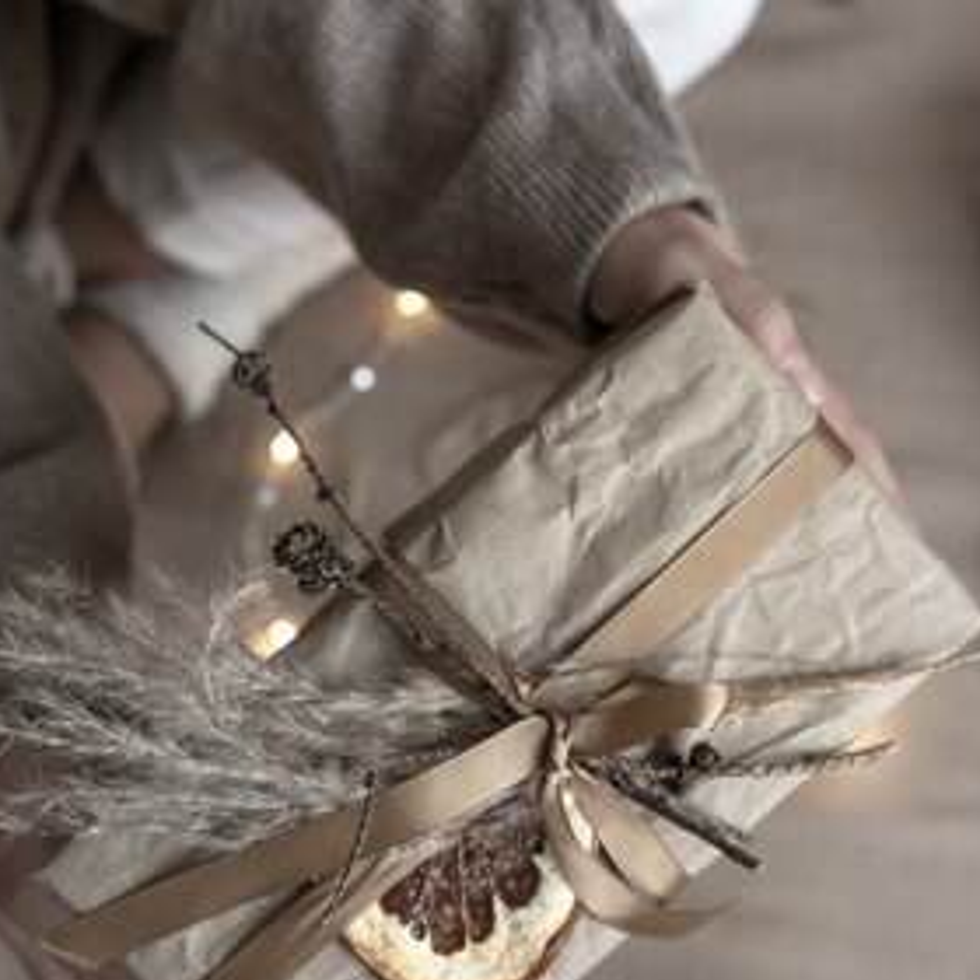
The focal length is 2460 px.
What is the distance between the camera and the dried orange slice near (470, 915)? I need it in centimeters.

68.7 cm.

